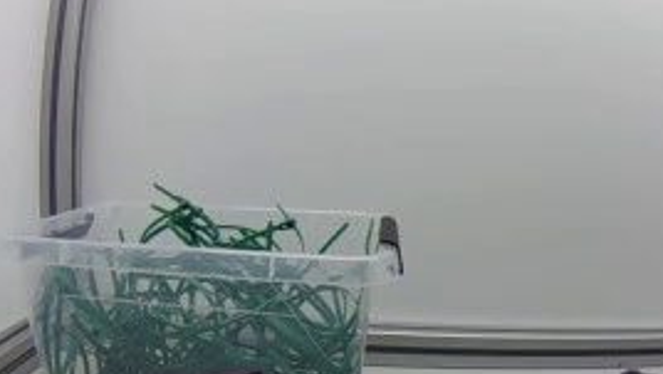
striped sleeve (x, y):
can't see any striped sleeve
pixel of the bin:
column 204, row 338
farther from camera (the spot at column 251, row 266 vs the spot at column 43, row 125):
the spot at column 43, row 125
